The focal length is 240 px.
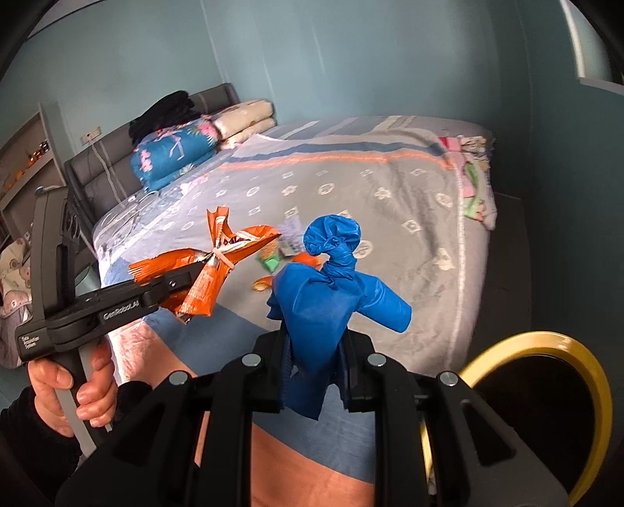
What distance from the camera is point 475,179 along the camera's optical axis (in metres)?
0.54

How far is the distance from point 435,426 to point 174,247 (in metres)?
0.75

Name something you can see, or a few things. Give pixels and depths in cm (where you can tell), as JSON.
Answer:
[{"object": "blue bag", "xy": [323, 296], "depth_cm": 10.2}, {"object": "bin", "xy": [561, 390]}]

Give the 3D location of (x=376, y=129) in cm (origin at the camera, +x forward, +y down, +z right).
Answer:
(117.5, -68.7, 34.8)

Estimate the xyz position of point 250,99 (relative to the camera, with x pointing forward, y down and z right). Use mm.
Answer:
(2008, -1557, -634)

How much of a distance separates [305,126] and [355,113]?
15.42 inches

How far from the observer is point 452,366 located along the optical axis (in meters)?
0.25

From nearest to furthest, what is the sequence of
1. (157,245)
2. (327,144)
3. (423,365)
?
1. (423,365)
2. (157,245)
3. (327,144)

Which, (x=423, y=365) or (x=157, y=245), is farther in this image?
(x=157, y=245)

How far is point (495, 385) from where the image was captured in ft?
0.61

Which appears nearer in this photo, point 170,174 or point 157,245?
point 157,245

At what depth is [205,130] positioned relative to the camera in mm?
1418

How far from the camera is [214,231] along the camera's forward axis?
0.21 m

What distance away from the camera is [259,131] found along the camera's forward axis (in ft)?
6.01

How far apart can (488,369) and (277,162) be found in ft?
3.09

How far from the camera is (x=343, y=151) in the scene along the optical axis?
0.82 meters

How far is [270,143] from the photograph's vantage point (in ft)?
3.72

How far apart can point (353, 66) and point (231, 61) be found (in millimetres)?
1387
